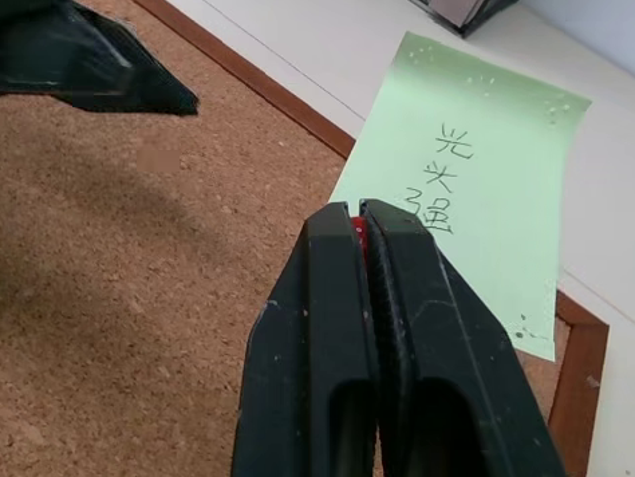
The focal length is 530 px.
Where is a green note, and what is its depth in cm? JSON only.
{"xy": [469, 177], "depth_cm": 12.9}
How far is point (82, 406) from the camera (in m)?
0.158
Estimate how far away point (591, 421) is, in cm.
22.0
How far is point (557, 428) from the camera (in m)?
0.213
